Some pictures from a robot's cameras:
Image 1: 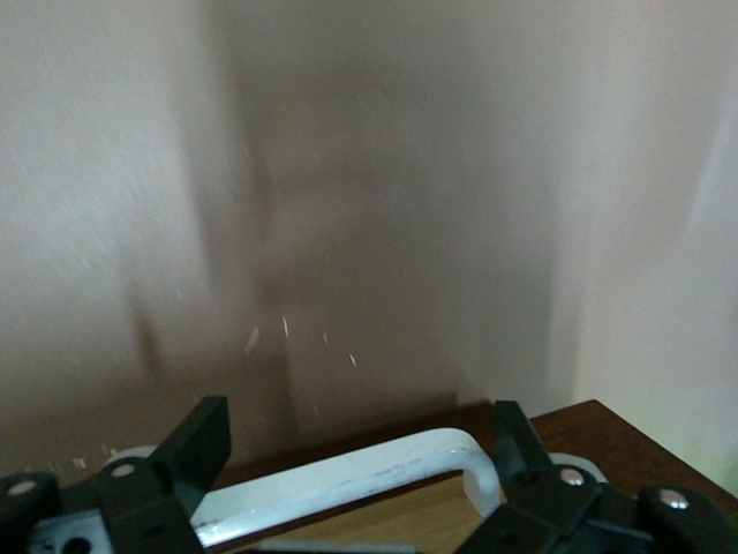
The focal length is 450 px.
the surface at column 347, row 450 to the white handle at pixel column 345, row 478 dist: 186 mm.
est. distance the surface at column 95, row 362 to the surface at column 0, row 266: 65 mm.
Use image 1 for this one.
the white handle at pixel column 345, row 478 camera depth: 131 mm.
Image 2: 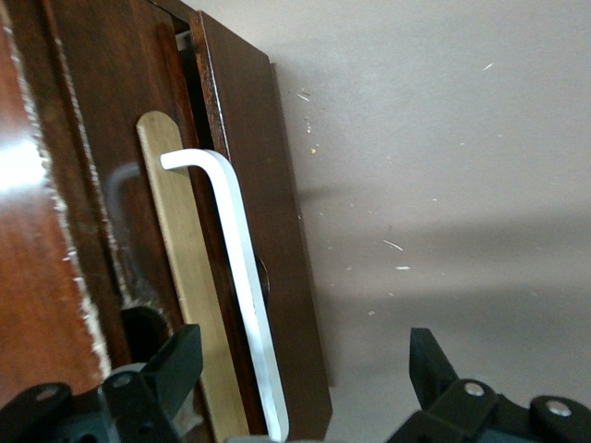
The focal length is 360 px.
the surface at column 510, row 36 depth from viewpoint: 245 mm.
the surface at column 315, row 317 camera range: 320 mm.
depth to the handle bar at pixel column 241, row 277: 169 mm.
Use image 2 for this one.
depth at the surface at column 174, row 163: 164 mm.
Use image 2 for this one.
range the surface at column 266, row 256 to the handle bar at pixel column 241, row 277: 70 mm.
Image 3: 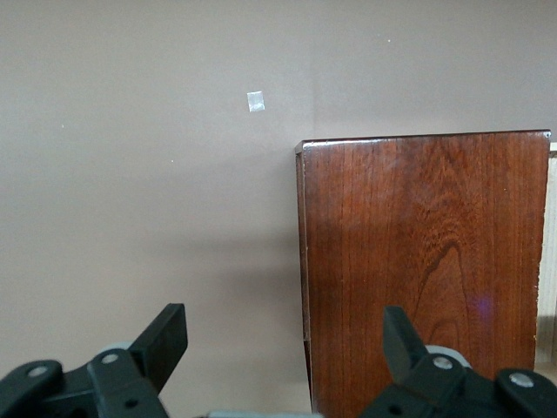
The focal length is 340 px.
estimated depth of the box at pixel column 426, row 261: 362 mm.
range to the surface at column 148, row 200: 556 mm.
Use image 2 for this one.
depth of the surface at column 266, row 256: 239 mm.
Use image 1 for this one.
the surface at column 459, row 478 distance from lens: 236 mm.
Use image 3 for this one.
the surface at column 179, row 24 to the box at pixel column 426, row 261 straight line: 488 mm.
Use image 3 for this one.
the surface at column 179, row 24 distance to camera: 515 mm.
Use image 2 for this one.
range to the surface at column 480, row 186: 269 mm.
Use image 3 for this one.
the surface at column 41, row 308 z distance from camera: 582 mm.
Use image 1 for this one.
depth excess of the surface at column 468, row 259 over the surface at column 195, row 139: 69 mm.
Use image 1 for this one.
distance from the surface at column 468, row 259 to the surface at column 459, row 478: 131 mm.
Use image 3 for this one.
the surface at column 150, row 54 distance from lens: 521 mm.
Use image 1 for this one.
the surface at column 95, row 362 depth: 242 mm.
